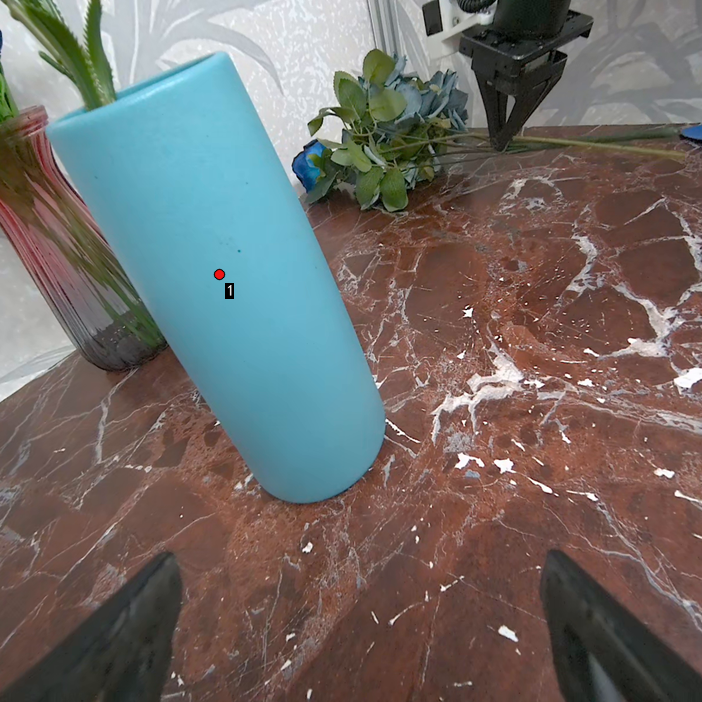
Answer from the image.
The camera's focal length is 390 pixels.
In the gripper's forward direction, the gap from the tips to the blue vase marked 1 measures 3.7in.
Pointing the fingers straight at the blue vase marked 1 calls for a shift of 2.2in left and 1.6in up.
